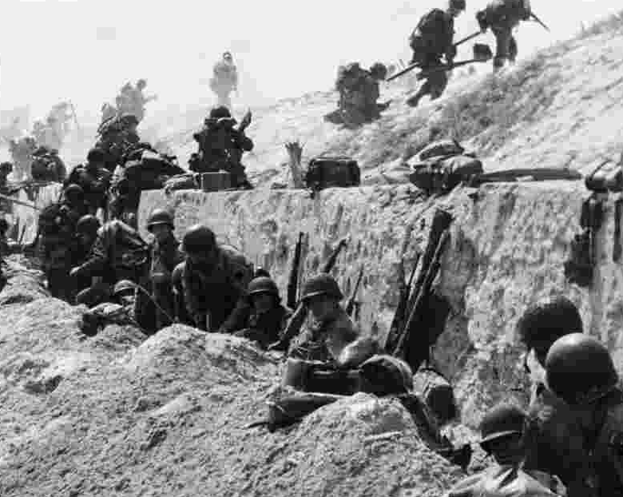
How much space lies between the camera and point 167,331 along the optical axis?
9477mm

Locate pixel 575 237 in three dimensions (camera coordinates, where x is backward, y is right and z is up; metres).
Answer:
(-8.88, 1.72, 0.07)

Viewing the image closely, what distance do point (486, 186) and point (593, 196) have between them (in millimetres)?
1669

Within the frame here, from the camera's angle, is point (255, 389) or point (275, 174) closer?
point (255, 389)

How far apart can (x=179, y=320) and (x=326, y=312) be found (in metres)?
4.30

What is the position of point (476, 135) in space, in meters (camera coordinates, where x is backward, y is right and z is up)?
(-21.91, 2.66, 1.82)

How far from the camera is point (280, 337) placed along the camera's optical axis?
1020 centimetres

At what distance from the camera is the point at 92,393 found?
349 inches

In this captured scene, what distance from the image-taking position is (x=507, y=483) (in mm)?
4616

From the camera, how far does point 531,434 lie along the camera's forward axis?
203 inches

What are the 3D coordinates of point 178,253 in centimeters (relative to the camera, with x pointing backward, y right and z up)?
(-1249, -123, -5)

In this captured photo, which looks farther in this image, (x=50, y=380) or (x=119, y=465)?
(x=50, y=380)

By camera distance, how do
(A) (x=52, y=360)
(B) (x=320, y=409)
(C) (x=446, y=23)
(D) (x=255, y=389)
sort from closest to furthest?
1. (B) (x=320, y=409)
2. (D) (x=255, y=389)
3. (A) (x=52, y=360)
4. (C) (x=446, y=23)

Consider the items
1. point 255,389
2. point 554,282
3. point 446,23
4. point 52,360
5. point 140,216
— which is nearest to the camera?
point 255,389

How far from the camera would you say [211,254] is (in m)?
10.7

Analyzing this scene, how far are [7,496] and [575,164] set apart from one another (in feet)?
34.7

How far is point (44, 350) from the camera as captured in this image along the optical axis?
12.4 metres

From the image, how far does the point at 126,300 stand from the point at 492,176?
4.23 m

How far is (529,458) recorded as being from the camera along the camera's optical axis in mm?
5154

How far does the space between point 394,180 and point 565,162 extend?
211 inches

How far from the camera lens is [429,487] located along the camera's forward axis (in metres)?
5.64

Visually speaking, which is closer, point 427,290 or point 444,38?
point 427,290

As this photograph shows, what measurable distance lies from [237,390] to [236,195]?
23.3 feet
